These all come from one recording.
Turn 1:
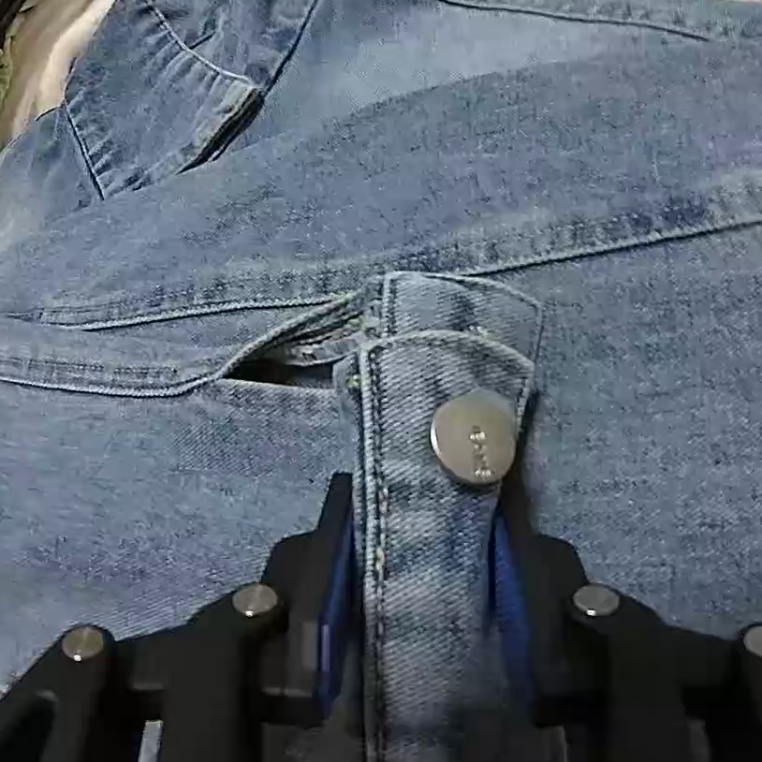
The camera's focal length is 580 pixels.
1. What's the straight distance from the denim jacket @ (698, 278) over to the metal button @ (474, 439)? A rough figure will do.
approx. 6 cm
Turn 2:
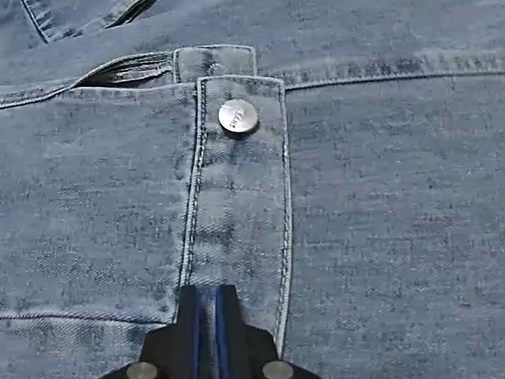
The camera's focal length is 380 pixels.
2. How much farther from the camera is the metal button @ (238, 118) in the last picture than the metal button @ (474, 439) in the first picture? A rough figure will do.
5 cm
